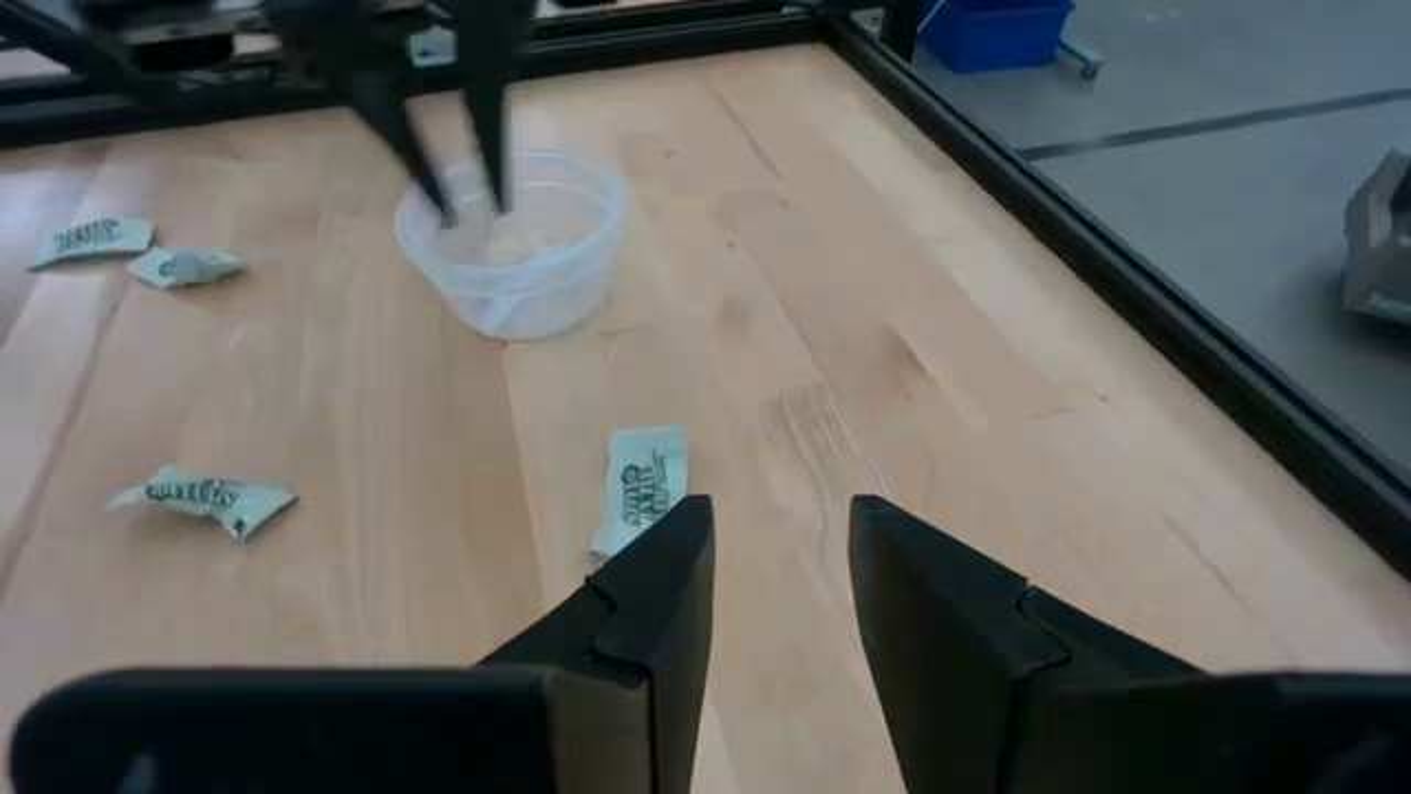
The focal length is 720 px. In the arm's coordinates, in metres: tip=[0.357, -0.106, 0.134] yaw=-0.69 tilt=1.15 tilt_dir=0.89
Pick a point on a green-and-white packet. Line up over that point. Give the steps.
Green-and-white packet: at (237, 503)
Where the gripper would land: below the picture
Error right in the picture ≈ -0.196 m
Error up in the picture ≈ 0.101 m
Picture right, in the arm's axes = (cos(yaw), sin(yaw)) = (cos(-0.69), sin(-0.69)) = (0.771, -0.637)
Picture up, in the arm's axes = (-sin(yaw), cos(yaw)) = (0.637, 0.771)
Move = error right × picture right + error up × picture up = -0.196 × (0.771, -0.637) + 0.101 × (0.637, 0.771) = (-0.087, 0.203) m
New position = tip + move = (0.357, -0.106) + (-0.087, 0.203) = (0.270, 0.097) m
Length of the move = √((-0.087)² + 0.203²) = 0.221 m
Lined up before moving (within 0.02 m)? 0.221 ≥ 0.02, so no
